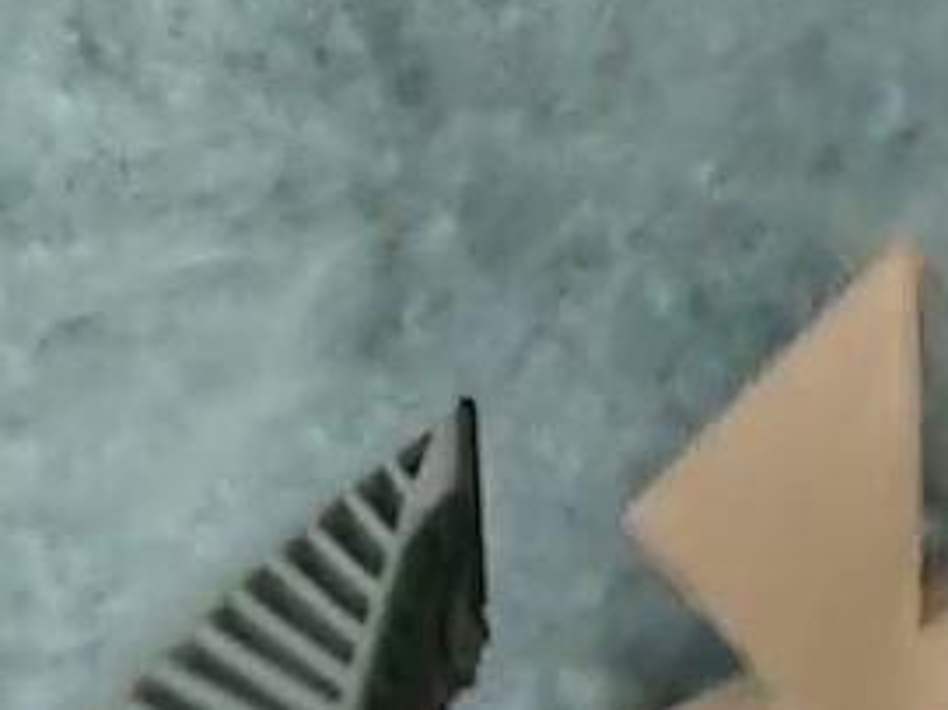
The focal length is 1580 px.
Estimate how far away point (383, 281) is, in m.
0.140
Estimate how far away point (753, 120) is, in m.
0.141
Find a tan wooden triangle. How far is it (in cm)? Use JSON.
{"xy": [788, 515], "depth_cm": 14.1}
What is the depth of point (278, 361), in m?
0.140
